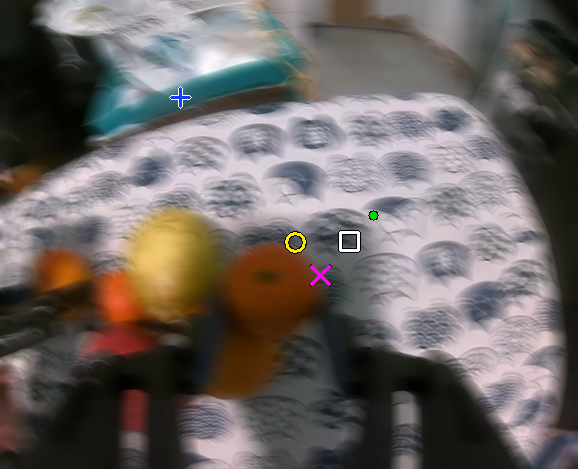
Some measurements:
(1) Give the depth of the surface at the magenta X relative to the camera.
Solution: 17.5 cm
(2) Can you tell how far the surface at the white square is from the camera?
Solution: 18.2 cm
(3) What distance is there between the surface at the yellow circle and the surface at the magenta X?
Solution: 3.1 cm
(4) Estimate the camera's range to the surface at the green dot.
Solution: 18.7 cm
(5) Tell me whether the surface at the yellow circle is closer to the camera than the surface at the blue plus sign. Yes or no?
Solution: yes
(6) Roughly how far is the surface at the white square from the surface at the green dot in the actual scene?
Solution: 3.0 cm
